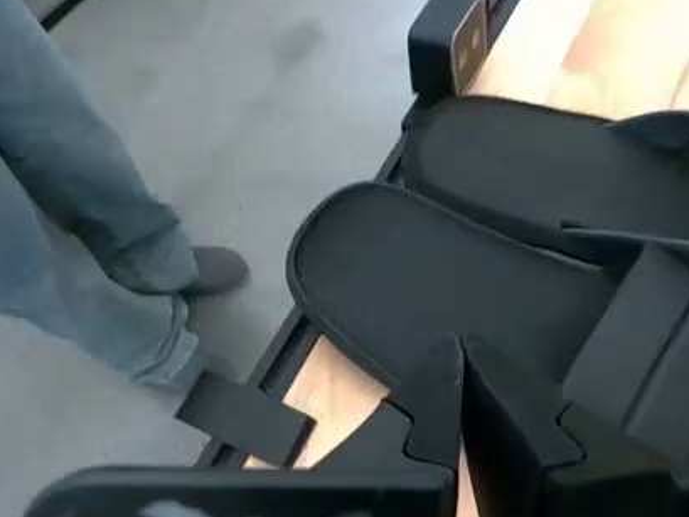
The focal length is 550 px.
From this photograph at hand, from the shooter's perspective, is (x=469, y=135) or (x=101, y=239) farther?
(x=101, y=239)

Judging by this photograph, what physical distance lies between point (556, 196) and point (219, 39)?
1.520m

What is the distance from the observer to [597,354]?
18.5cm

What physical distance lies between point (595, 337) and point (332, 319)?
0.360ft

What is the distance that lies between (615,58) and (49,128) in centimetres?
66.4

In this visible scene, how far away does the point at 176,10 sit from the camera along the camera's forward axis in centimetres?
167.4

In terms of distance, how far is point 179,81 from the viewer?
152.8 cm

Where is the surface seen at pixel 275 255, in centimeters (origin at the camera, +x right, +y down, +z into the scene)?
(-14.7, -0.7, 121.8)

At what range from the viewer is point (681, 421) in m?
0.170

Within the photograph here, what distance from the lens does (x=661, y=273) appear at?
194 millimetres

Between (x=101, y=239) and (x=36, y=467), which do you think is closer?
(x=101, y=239)

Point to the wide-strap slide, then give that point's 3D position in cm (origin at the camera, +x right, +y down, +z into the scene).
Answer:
[538, 298], at (8.4, 1.7, 22.7)

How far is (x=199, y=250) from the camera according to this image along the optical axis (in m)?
1.234

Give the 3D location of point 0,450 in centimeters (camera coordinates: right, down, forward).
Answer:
(-70.2, 39.5, 119.0)

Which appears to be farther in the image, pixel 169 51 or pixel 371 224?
pixel 169 51

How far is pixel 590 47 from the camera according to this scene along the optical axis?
0.323 m

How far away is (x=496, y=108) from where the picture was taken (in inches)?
11.36

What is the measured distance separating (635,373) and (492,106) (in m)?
0.165
